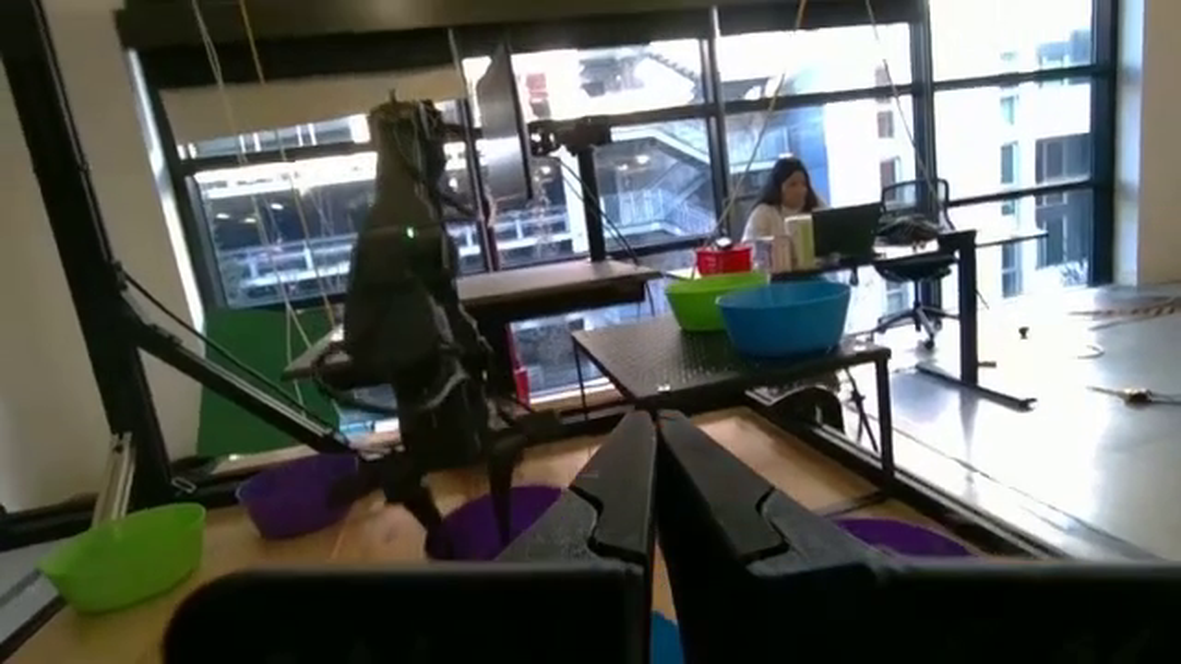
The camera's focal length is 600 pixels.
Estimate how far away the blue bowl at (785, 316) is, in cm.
49.0
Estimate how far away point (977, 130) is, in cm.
390.6
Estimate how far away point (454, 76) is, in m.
3.289
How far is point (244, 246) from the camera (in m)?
3.253
